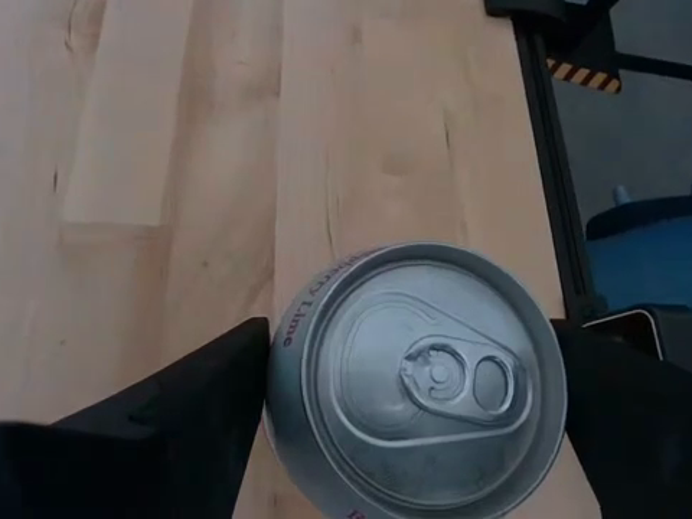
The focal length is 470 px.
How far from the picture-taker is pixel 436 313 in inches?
3.80

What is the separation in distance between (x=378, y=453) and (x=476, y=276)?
0.042m

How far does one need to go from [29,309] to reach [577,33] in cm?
32.3

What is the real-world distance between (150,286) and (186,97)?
0.305 feet

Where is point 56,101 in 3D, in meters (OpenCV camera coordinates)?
(-0.129, -0.070, 0.214)

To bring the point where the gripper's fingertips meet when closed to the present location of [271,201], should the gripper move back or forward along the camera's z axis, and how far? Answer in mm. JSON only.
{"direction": "forward", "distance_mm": 107}

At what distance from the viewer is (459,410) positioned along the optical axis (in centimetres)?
8.8

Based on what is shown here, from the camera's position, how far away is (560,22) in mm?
276

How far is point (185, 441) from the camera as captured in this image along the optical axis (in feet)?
0.216

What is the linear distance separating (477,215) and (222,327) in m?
0.132

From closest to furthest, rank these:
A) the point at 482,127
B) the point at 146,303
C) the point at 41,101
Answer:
1. the point at 146,303
2. the point at 41,101
3. the point at 482,127

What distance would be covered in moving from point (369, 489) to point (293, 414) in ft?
0.065

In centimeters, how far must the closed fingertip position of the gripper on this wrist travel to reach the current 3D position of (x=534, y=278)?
13.8

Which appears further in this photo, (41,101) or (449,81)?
(449,81)

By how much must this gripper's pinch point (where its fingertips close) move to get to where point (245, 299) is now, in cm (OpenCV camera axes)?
(-5.8, -0.3, 9.1)

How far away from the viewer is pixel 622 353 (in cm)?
8.3

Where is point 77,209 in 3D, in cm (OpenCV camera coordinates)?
(-11.2, -2.1, 20.1)

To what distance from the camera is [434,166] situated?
0.772ft

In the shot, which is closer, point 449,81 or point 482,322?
point 482,322

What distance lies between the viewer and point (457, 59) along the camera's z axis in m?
0.260

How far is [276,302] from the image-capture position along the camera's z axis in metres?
0.201

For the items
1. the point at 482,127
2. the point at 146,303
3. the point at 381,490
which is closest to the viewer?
the point at 381,490

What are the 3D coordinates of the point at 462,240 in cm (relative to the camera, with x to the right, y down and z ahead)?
(5.7, -0.9, 22.4)

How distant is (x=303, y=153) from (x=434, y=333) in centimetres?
15.2

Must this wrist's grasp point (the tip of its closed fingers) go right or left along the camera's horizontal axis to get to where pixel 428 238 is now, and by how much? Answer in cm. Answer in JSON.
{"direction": "right", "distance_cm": 2.4}

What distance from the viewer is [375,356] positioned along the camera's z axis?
0.091 metres

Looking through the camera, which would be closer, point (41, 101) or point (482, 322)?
point (482, 322)
